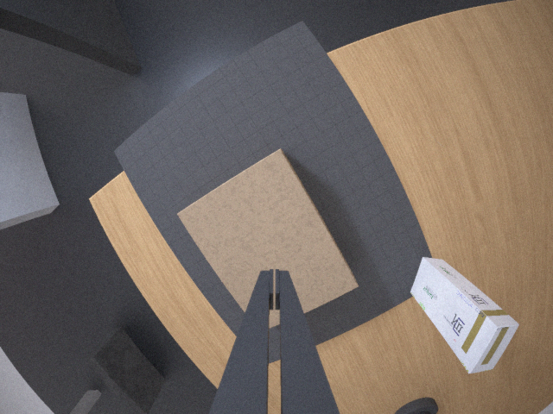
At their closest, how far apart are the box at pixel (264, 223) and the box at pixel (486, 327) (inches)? 3.3
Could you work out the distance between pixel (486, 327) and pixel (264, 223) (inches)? 8.8
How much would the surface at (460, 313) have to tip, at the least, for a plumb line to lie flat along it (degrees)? 0
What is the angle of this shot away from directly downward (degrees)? 12
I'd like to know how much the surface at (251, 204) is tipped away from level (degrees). 0
